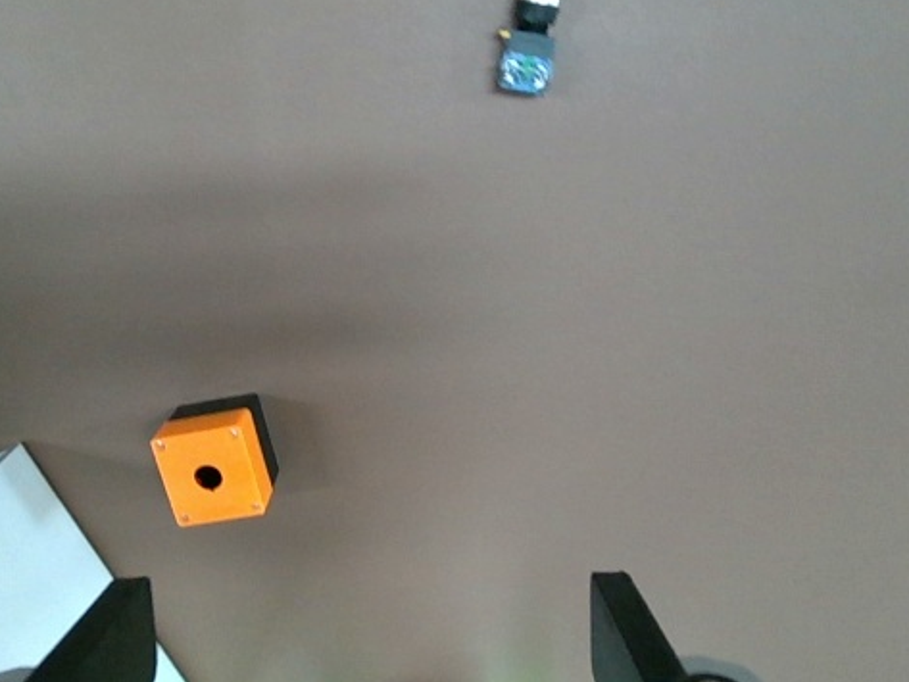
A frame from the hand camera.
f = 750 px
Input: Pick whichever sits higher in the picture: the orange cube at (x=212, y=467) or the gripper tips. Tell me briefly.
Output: In the picture, the orange cube at (x=212, y=467) appears higher than the gripper tips.
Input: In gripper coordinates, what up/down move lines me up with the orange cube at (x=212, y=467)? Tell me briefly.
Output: Go 0.106 m down.
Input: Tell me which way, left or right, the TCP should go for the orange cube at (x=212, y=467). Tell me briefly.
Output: From what I can see, left.
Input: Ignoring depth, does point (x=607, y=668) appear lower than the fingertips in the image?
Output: Yes.
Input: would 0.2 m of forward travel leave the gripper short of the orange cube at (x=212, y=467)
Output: Yes
